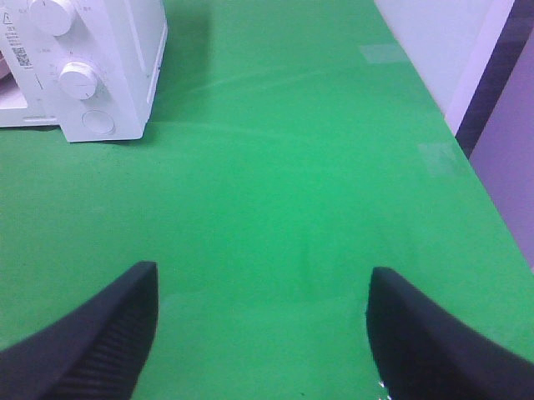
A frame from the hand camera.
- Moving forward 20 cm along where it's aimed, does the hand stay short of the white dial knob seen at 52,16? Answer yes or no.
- yes
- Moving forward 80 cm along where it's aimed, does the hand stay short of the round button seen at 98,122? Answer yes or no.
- no
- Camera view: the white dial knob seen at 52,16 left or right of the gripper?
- left
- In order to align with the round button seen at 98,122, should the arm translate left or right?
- left
